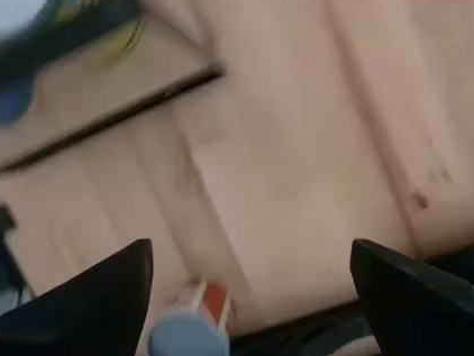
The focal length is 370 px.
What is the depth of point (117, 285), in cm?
7.5
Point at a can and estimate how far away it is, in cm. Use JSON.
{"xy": [189, 344], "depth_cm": 26.9}
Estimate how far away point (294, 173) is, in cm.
29.4
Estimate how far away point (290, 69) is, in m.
0.280
